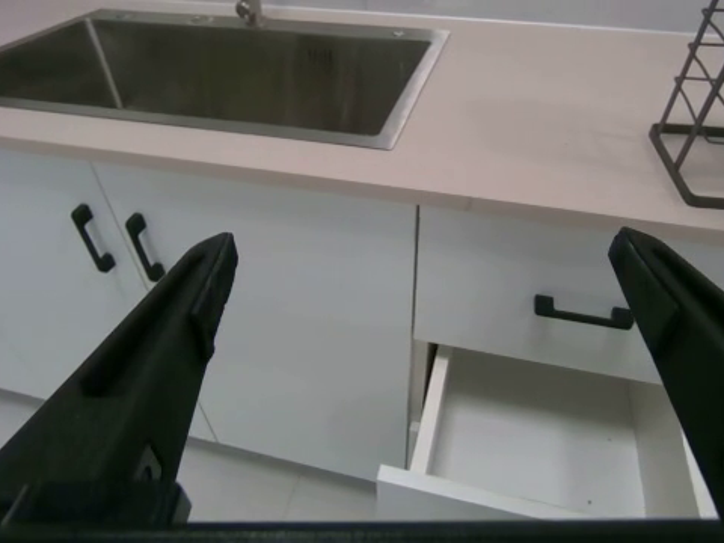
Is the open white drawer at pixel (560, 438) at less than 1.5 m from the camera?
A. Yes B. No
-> A
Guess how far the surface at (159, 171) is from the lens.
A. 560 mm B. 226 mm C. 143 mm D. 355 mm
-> A
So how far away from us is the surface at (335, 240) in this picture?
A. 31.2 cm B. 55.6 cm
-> B
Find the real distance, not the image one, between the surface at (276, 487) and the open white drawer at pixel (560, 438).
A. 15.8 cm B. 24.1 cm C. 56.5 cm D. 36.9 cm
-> C
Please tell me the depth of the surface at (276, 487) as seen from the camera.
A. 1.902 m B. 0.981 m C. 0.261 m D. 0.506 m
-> B
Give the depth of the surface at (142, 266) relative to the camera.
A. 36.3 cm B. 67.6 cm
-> B
